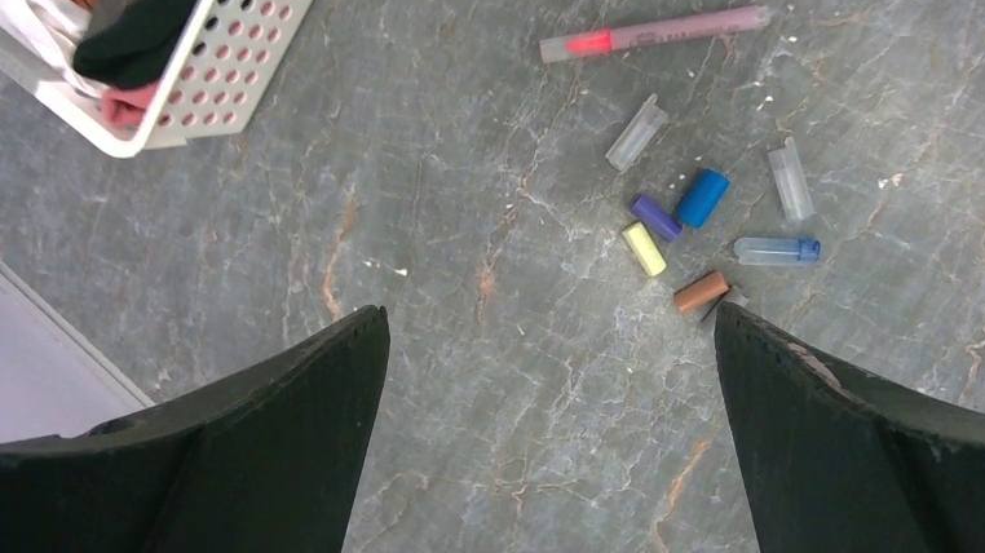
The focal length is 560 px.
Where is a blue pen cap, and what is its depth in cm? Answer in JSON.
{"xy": [702, 198], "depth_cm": 30.1}
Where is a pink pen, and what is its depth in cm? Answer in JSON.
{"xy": [740, 20], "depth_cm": 28.3}
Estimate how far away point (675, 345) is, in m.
0.335
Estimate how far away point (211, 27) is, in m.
0.278
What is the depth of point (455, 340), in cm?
36.4
